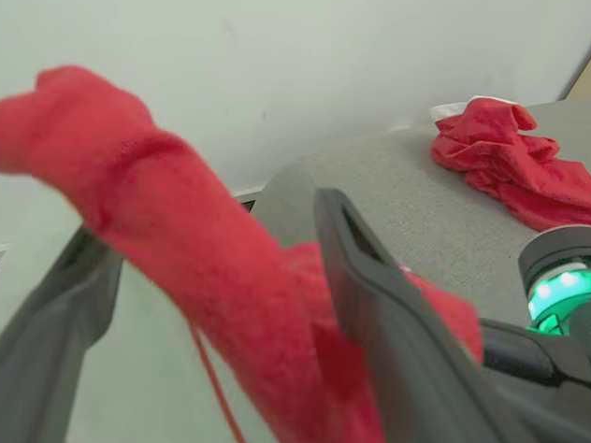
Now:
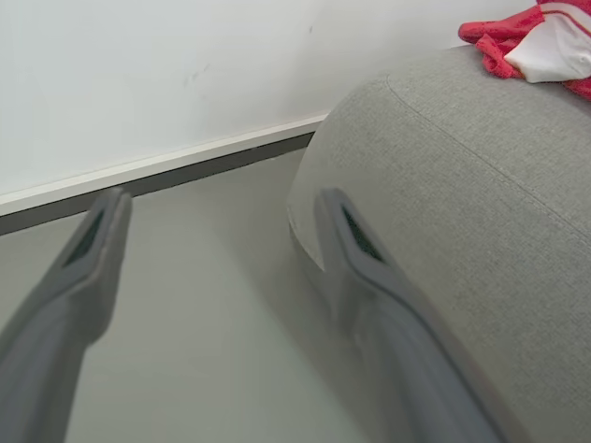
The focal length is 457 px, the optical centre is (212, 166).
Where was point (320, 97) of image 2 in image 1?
[277, 167]
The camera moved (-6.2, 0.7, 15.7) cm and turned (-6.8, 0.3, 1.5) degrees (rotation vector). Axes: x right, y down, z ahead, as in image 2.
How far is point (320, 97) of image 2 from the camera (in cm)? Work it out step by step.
Match in image 1: (277, 167)
Lens distortion: small
With the camera's turn undone = (277, 167) rotated by (6.8, -0.3, -1.5) degrees = (274, 111)
Disparity in x = 274 - 320 = -46 px
Pixels from centre = 274 - 212 = 62 px
Depth = (focal length × move right - pixels from centre × move ahead) / disparity = (457 × (-6.2) - 62 × 15.7) / (-46) = (-2833.4 - 973.4) / (-46) = -3806.8 / (-46) = 82.8 cm
